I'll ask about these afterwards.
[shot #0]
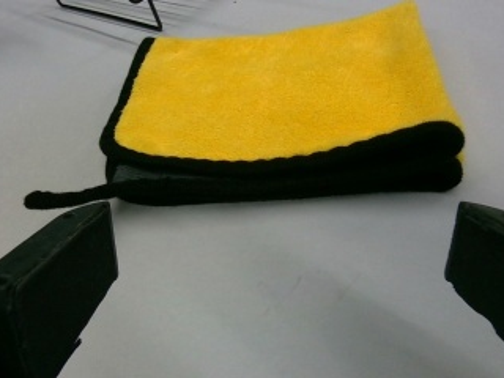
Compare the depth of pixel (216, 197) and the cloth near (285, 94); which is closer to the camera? Pixel (216, 197).
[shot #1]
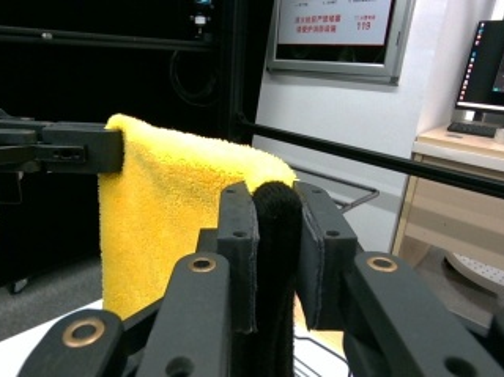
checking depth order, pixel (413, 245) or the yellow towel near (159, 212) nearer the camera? The yellow towel near (159, 212).
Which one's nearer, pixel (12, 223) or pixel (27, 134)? Pixel (27, 134).
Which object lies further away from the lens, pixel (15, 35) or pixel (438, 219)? Pixel (438, 219).
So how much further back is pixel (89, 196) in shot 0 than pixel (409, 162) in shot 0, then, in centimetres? About 3.5 cm.
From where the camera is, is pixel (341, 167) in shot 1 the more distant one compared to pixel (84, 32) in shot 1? Yep.
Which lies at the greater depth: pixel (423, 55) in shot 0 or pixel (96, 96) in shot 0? Pixel (96, 96) in shot 0.
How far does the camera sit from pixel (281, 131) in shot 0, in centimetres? About 19.1 cm.
